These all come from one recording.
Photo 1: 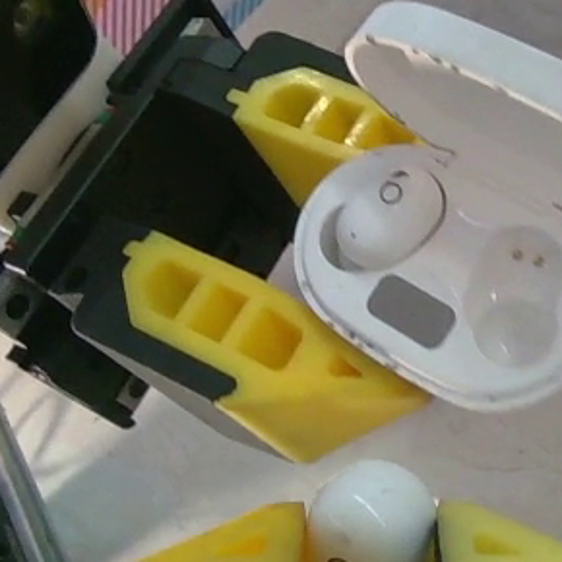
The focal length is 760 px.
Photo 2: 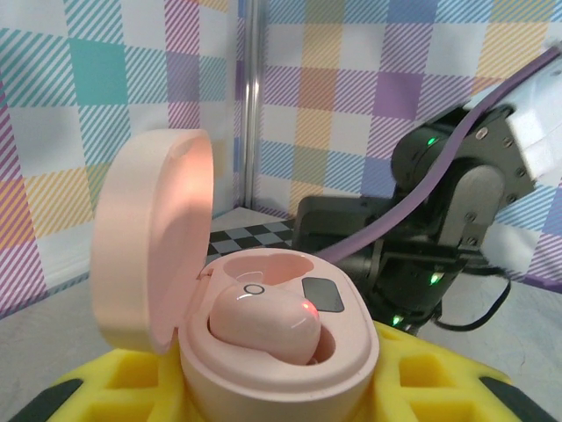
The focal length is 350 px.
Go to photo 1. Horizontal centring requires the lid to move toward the left.
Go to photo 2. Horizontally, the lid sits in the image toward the left.
